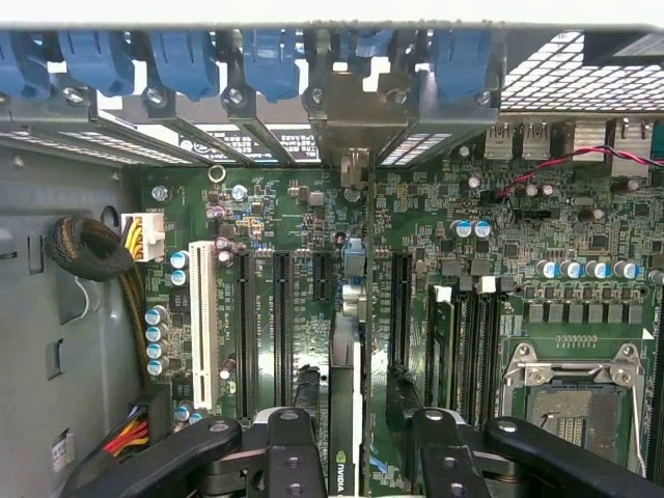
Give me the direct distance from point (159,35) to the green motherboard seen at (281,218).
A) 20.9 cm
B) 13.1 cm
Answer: B
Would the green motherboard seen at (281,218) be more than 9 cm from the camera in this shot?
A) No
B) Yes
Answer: B
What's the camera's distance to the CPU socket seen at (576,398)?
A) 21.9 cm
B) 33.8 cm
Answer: A
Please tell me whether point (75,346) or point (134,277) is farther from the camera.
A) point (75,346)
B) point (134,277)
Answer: B
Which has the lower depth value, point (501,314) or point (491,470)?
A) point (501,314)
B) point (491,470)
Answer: B
